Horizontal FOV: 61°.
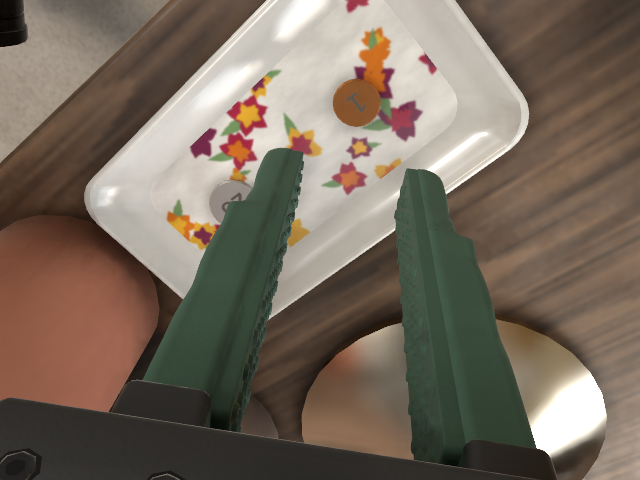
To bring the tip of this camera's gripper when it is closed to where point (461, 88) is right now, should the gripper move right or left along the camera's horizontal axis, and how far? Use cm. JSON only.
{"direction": "right", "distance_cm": 4.5}

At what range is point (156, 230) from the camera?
250 mm

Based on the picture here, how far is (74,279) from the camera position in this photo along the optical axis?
223 millimetres

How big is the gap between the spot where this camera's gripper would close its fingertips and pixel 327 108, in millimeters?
63

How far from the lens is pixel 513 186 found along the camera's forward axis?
231mm

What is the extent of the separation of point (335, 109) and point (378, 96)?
18 millimetres

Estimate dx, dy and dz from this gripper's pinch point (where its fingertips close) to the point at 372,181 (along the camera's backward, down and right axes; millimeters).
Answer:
(-65, -8, 13)

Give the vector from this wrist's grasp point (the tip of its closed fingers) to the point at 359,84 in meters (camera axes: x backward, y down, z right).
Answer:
(-0.044, -0.043, 0.006)

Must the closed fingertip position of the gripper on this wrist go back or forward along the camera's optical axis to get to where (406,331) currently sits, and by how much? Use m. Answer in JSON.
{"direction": "back", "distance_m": 0.049}

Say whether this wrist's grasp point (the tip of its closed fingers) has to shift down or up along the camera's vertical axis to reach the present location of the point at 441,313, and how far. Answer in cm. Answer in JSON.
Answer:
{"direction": "down", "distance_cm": 3.1}

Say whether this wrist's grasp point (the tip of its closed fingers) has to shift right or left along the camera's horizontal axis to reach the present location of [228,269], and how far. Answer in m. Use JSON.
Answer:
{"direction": "left", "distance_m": 0.027}

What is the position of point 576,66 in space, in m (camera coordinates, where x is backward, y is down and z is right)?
(-0.206, -0.066, 0.097)

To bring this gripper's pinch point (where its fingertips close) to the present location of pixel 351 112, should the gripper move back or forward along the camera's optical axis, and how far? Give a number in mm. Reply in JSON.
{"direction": "forward", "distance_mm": 49}

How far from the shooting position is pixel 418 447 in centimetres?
9.3

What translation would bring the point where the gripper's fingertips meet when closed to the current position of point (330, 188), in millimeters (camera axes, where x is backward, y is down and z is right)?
(-68, -5, -5)

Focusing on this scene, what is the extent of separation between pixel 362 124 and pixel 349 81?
18mm

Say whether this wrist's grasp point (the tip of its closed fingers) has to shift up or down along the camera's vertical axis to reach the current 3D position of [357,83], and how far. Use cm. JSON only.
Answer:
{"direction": "up", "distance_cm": 4.3}

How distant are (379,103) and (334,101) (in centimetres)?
1.8

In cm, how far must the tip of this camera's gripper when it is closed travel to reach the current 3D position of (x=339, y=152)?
6.3

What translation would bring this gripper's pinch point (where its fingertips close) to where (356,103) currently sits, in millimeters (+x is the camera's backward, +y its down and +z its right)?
(-47, -37, 5)
